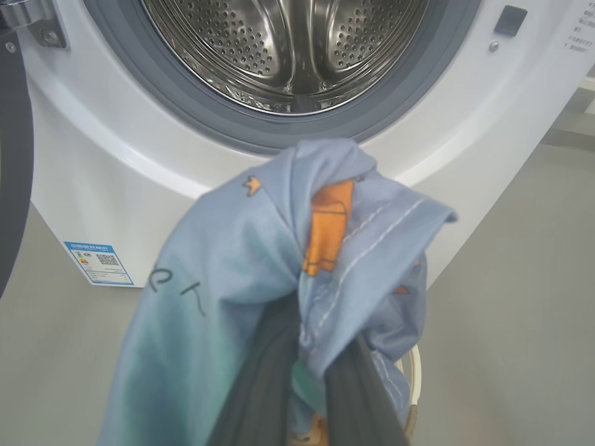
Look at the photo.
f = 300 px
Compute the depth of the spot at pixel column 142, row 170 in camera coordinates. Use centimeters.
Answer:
I'd estimate 35.6 centimeters.
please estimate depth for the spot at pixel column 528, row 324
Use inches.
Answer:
Looks like 22.5 inches.
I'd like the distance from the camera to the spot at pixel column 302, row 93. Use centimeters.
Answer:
It's about 35.2 centimeters away.
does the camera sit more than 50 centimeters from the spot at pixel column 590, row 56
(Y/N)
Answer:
N
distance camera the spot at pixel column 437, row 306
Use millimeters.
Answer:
It's about 583 millimeters away.
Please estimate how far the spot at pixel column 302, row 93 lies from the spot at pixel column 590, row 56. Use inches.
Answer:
Around 11.0 inches.
